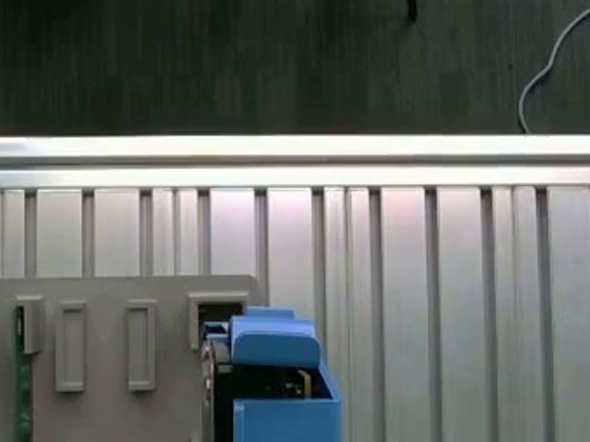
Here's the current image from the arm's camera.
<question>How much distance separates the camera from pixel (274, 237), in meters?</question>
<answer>Around 0.476 m</answer>
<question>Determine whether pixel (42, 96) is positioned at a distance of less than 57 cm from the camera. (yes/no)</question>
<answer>No</answer>
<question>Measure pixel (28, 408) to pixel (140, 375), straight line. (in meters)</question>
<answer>Around 0.076 m</answer>
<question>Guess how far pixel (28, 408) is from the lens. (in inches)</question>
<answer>Around 16.7 in</answer>
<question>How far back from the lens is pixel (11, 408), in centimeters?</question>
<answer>Around 42.9 cm</answer>
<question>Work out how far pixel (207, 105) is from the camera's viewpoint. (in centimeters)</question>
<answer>Around 131.3 cm</answer>
